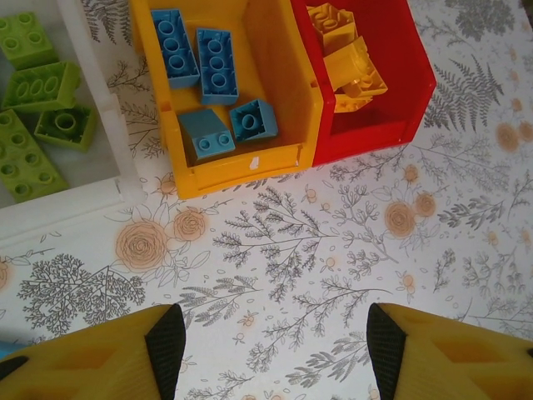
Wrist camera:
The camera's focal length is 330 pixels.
The lateral shift required before the jaws line up with the white container at (115,189) is 4.3 inches to the left.
The lateral shift required before the jaws line up with the blue lego brick at (215,45) is 2.0 inches to the left.
The lateral shift required before the jaws line up with the lime green lego at (28,174) is 6.8 inches to the left.
The yellow container at (272,66) is located 10.1 inches from the end effector's fingertips.
The forward offset of the white container at (115,189) from the gripper's fingertips along the tool axis is 5.4 inches.
From the wrist cam's viewpoint, getting the tool on the blue lego brick at (215,45) means going up.
The forward offset of the lime green lego at (28,174) from the gripper's fingertips along the tool axis is 5.6 inches.
